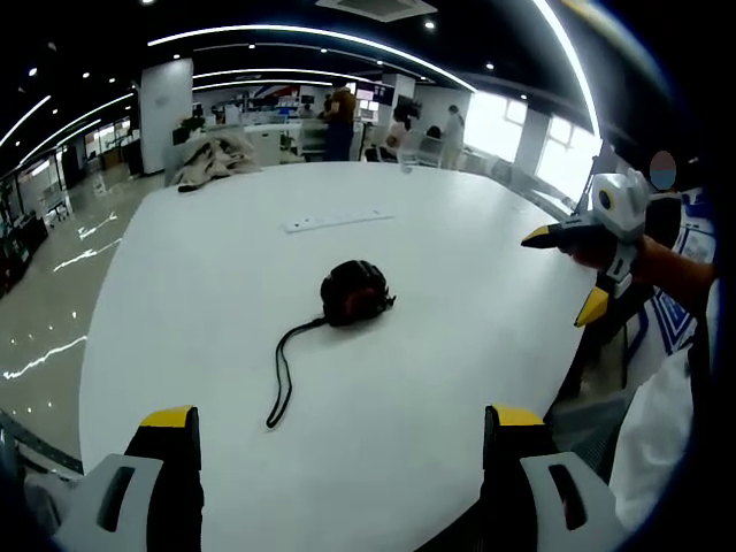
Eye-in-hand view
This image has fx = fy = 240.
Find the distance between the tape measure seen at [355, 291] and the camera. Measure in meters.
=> 0.30 m
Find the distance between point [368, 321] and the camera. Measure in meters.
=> 0.36 m
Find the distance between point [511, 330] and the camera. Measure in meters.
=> 0.38 m
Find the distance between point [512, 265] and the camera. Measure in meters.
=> 0.56 m
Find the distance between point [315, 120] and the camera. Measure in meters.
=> 2.65 m
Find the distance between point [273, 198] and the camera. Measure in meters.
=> 0.65 m
